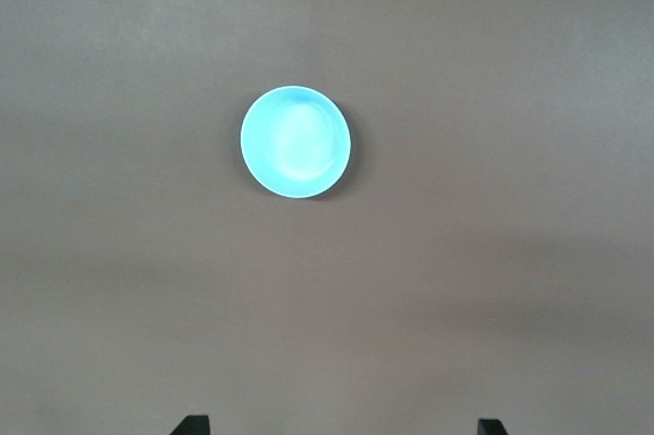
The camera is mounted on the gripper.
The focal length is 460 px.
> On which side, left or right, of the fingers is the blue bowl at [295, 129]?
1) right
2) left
2
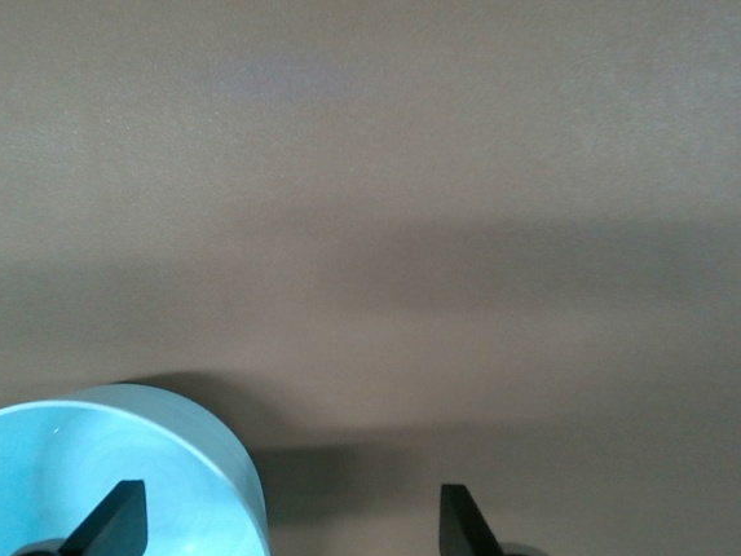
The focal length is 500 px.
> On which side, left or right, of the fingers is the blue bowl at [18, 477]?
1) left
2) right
1
